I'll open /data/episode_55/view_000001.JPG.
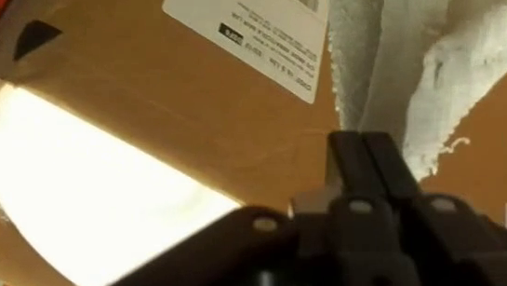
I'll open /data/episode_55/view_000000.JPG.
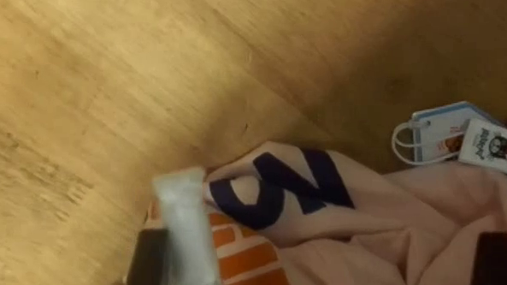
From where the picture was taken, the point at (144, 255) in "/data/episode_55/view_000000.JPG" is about 139 mm away.
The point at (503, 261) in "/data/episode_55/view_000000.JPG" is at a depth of 149 mm.
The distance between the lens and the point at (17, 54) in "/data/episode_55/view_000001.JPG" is 302 mm.
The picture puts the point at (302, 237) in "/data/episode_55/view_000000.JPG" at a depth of 236 mm.
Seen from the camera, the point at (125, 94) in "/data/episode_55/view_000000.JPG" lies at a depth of 258 mm.
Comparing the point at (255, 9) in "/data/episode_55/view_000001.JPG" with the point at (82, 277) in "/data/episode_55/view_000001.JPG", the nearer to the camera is the point at (255, 9) in "/data/episode_55/view_000001.JPG".
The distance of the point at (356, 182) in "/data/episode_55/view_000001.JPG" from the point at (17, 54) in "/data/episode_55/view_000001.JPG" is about 211 mm.
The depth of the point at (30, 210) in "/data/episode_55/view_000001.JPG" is 463 mm.
